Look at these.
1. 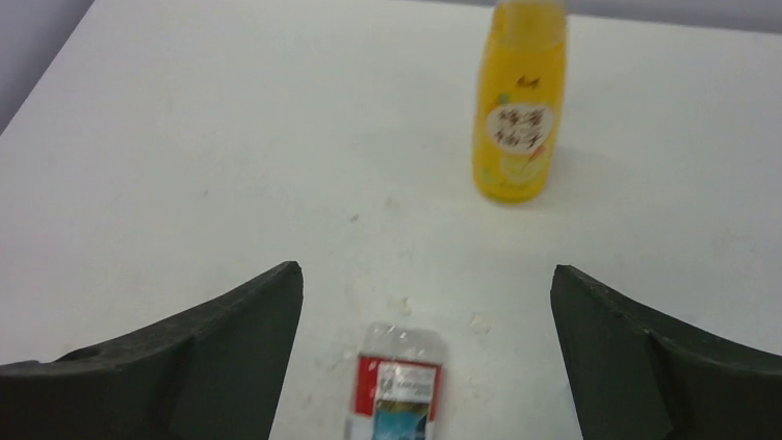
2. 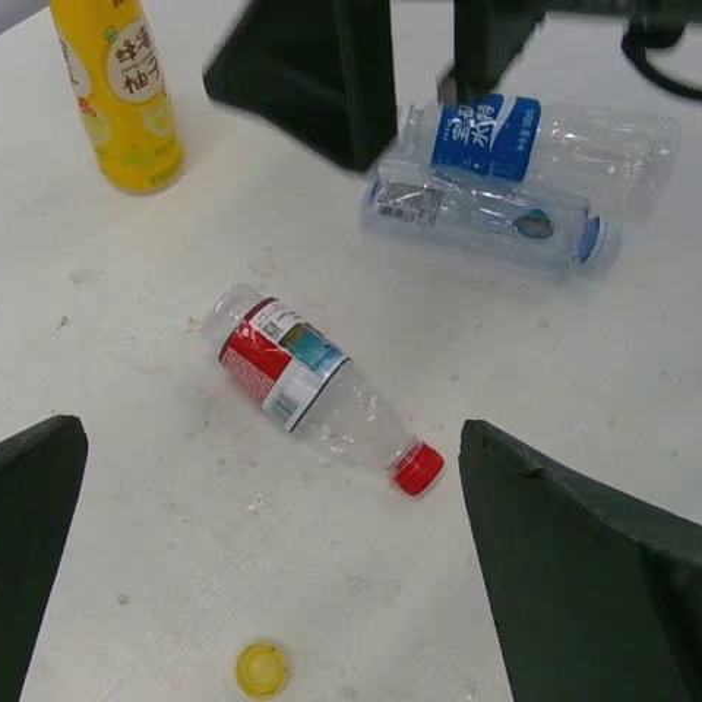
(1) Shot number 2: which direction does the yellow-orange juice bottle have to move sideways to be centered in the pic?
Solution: Right.
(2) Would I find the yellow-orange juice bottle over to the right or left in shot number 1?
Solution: Right.
